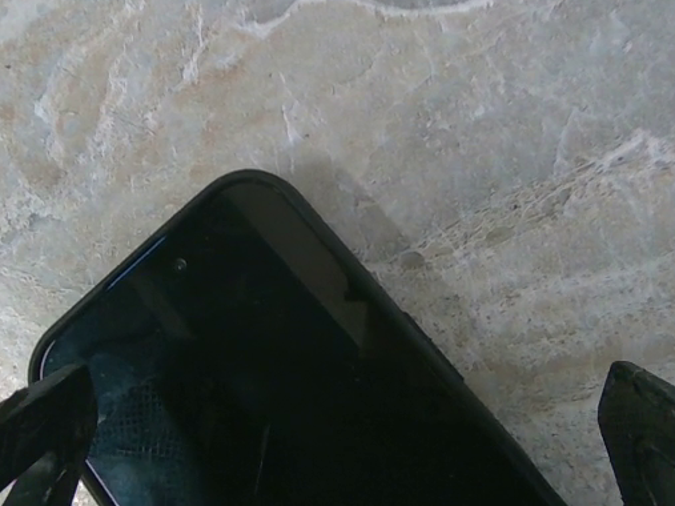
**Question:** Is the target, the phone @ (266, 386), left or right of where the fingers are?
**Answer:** Looks like left.

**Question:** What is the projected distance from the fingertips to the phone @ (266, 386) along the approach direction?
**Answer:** 1 centimeter in the pointing direction.

